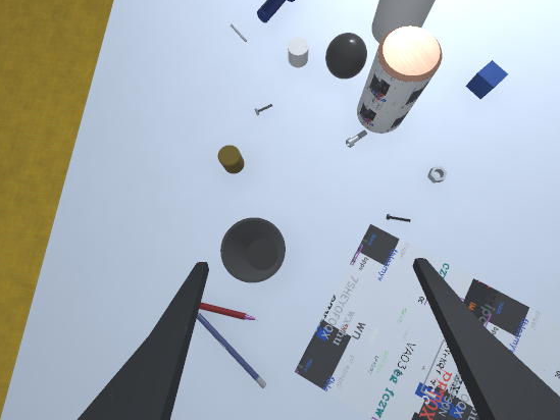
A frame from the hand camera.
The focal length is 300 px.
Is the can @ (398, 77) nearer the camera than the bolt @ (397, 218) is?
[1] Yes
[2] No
1
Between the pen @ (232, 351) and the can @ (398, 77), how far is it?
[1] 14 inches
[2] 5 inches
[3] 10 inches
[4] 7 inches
1
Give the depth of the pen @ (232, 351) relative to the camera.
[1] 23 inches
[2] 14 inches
2
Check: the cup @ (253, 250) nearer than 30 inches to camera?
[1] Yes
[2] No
1
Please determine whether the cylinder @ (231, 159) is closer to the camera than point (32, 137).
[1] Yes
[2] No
1
